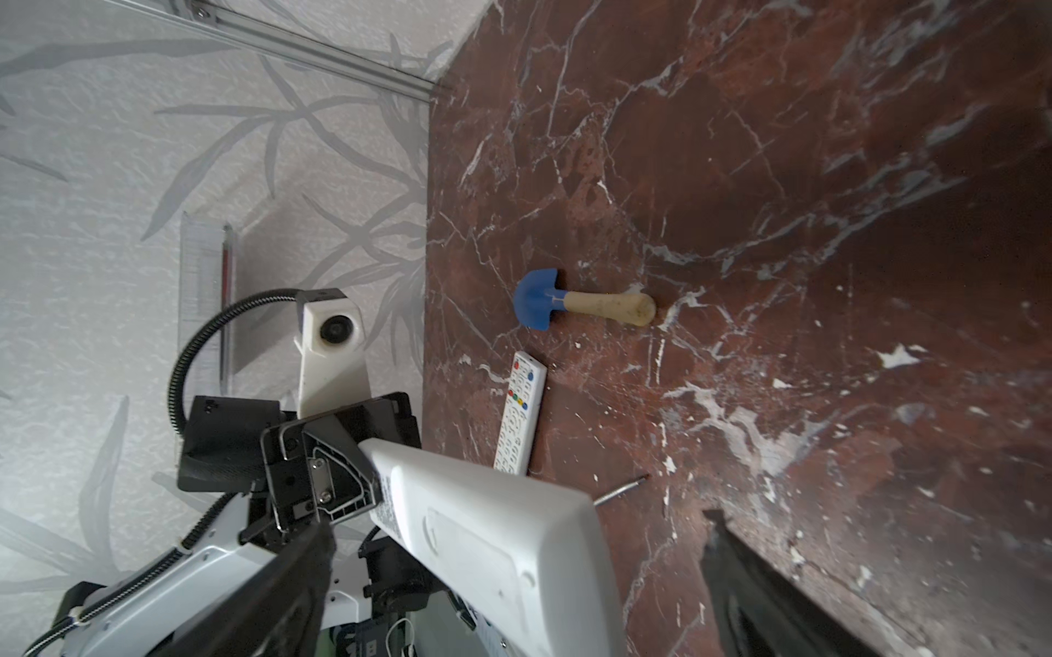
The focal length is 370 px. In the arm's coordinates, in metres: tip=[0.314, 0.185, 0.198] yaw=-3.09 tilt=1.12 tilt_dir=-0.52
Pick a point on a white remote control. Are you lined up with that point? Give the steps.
White remote control: pixel (527, 370)
Spot straight below the gripper: (524, 538)
Gap right in the image ≈ -0.257 m
Gap up in the image ≈ 0.022 m
Image right, in the arm's axes = (cos(yaw), sin(yaw)) = (cos(-3.09), sin(-3.09)) = (-0.999, -0.052)
Image up, in the arm's axes = (-sin(yaw), cos(yaw)) = (0.052, -0.999)
Move = gap right × image right + gap up × image up = -0.257 × (-0.999, -0.052) + 0.022 × (0.052, -0.999) = (0.258, -0.009) m
Target = tip + move = (0.314, 0.185) + (0.258, -0.009) = (0.572, 0.176) m
Length of the move = √(0.258² + (-0.009)²) = 0.258 m
Lined up (within 0.02 m)? 0.258 ≥ 0.02, so no
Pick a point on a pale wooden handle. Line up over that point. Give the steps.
Pale wooden handle: pixel (630, 309)
Spot straight below the gripper: (524, 538)
Gap right in the image ≈ -0.108 m (measured in the arm's xy plane; from this camera angle, the point appears right of the landing spot)
Gap up in the image ≈ 0.073 m
Image right, in the arm's axes = (cos(yaw), sin(yaw)) = (cos(-3.09), sin(-3.09)) = (-0.999, -0.052)
Image up, in the arm's axes = (-sin(yaw), cos(yaw)) = (0.052, -0.999)
Move = gap right × image right + gap up × image up = -0.108 × (-0.999, -0.052) + 0.073 × (0.052, -0.999) = (0.112, -0.067) m
Target = tip + move = (0.314, 0.185) + (0.112, -0.067) = (0.426, 0.118) m
Length of the move = √(0.112² + (-0.067)²) = 0.131 m
Lined up already (within 0.02 m)? 0.131 ≥ 0.02, so no
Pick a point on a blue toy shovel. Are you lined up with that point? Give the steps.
Blue toy shovel: pixel (538, 297)
Spot straight below the gripper: (524, 538)
Gap right in the image ≈ -0.242 m (measured in the arm's xy plane; from this camera angle, the point appears right of the landing spot)
Gap up in the image ≈ 0.096 m
Image right, in the arm's axes = (cos(yaw), sin(yaw)) = (cos(-3.09), sin(-3.09)) = (-0.999, -0.052)
Image up, in the arm's axes = (-sin(yaw), cos(yaw)) = (0.052, -0.999)
Move = gap right × image right + gap up × image up = -0.242 × (-0.999, -0.052) + 0.096 × (0.052, -0.999) = (0.247, -0.083) m
Target = tip + move = (0.314, 0.185) + (0.247, -0.083) = (0.561, 0.102) m
Length of the move = √(0.247² + (-0.083)²) = 0.261 m
Lined up (within 0.02 m)? 0.261 ≥ 0.02, so no
